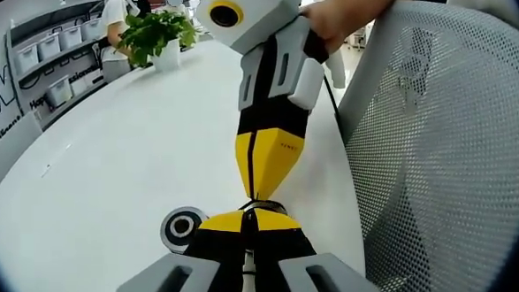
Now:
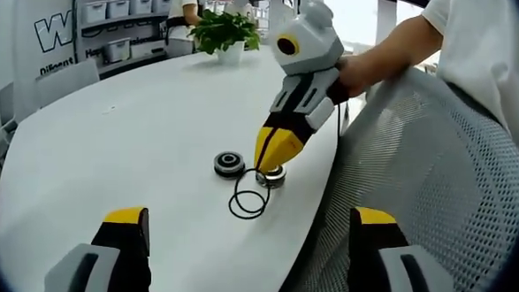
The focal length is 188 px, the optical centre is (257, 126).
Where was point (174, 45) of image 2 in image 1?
[109, 68]
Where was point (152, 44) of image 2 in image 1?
[92, 75]
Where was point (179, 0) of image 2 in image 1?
[106, 19]
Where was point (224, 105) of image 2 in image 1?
[164, 122]
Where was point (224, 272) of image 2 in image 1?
out of view
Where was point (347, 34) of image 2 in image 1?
hidden
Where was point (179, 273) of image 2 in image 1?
out of view
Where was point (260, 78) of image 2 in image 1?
[204, 73]
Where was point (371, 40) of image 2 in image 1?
hidden
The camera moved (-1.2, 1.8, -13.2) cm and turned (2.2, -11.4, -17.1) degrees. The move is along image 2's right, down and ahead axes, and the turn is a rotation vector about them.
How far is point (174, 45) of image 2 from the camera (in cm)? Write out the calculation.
Same point in image 1: (109, 68)
Lens distortion: too large to triangulate
Estimated depth ≈ 132.5 cm
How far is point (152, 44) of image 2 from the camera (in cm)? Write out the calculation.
Same point in image 1: (92, 75)
Lens distortion: too large to triangulate
Estimated depth ≈ 214.1 cm
